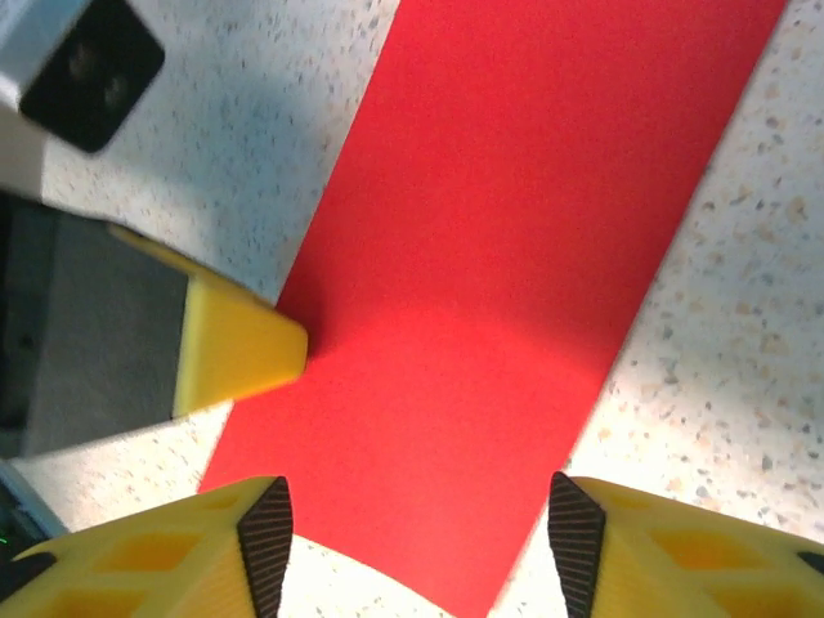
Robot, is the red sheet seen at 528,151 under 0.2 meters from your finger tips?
yes

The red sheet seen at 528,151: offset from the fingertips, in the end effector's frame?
right by 0.030 meters / up by 0.051 meters / forward by 0.078 meters

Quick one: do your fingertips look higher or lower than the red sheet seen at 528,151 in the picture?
lower

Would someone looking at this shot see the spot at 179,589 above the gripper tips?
no

